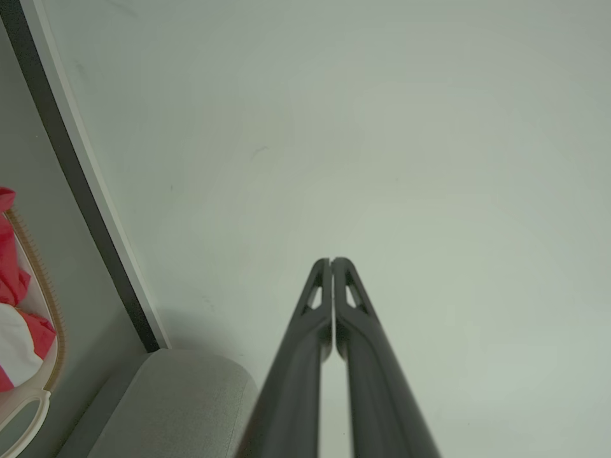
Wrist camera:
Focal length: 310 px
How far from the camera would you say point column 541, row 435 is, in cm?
90 centimetres

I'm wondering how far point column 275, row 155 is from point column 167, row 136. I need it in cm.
19 centimetres

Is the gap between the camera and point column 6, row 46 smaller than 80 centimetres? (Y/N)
Y

